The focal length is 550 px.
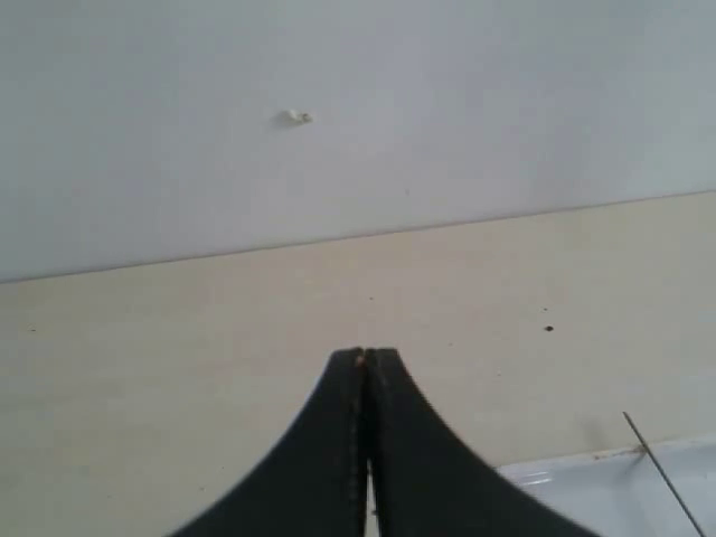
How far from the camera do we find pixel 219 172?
1.224 ft

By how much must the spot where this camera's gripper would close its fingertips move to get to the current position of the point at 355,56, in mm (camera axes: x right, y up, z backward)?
(-2, 142, -205)

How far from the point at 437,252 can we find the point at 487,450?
0.16 metres

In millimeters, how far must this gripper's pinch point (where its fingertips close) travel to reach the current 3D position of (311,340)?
278

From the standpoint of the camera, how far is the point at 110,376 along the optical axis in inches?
14.43

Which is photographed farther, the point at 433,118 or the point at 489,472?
the point at 433,118

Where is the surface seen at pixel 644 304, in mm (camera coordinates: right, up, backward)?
(224, -48, -431)

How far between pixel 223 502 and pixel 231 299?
1.163 feet

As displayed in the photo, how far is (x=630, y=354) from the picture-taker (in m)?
0.40

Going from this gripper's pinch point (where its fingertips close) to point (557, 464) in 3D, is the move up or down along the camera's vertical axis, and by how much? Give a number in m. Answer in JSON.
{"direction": "down", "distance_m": 0.103}

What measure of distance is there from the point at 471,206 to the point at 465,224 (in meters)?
0.02

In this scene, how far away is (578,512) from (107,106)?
35.9cm

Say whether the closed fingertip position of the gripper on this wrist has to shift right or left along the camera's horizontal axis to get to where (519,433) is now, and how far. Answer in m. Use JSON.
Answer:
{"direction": "right", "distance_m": 0.103}

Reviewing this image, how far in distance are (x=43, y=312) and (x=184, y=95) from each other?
7.76 inches

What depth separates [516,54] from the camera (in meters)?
0.35

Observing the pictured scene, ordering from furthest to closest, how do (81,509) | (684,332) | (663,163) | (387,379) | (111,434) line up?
1. (663,163)
2. (684,332)
3. (111,434)
4. (81,509)
5. (387,379)

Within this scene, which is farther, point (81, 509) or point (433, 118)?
point (433, 118)

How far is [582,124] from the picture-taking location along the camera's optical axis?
0.41 m

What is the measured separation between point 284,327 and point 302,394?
2.11 inches

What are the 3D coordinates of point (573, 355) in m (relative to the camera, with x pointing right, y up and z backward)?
(0.156, -0.080, -0.397)

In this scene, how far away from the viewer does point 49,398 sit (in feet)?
1.16

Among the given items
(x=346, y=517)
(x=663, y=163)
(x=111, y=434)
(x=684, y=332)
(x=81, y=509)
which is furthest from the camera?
(x=663, y=163)

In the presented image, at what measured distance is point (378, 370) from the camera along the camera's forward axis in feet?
0.34

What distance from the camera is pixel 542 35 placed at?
339 millimetres

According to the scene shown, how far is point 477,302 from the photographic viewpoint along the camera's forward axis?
42.3 centimetres

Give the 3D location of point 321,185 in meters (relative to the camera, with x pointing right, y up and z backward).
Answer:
(-0.025, 0.043, -0.404)

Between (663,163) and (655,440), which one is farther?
(663,163)
